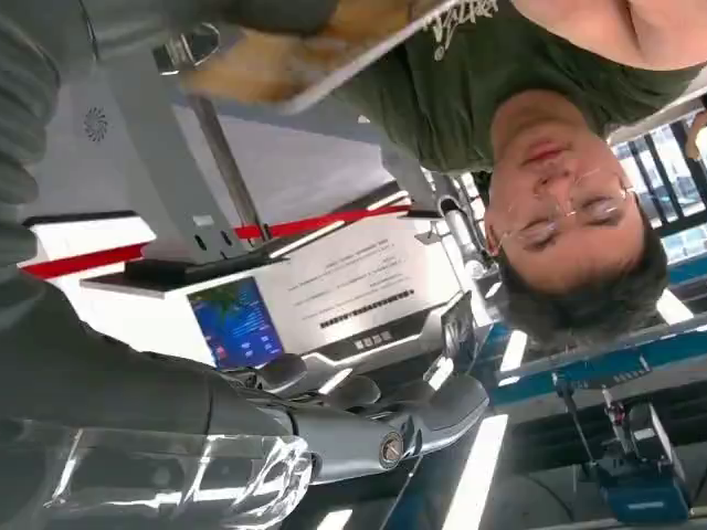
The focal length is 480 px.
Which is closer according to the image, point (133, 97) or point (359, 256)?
point (133, 97)

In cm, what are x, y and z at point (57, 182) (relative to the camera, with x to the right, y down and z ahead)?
(-153.1, -42.7, 248.6)

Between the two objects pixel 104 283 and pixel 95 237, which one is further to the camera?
pixel 95 237

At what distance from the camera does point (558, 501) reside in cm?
252.9

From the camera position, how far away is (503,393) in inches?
151.08

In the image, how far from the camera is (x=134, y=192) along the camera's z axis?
127.0 cm

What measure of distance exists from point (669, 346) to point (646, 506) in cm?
213.6

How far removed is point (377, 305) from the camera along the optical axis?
608.0cm

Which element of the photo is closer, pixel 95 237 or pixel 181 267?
pixel 181 267

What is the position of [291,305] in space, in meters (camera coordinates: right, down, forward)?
(-0.817, 0.532, 6.295)

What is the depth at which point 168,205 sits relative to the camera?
48.68 inches

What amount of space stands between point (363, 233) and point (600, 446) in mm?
4433

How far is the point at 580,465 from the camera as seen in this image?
8.841 feet

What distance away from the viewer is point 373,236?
6.029 metres

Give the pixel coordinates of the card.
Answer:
(318,50)

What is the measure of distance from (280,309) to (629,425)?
4.998 metres

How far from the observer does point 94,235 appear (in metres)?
2.941

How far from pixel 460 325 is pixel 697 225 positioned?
2588 millimetres
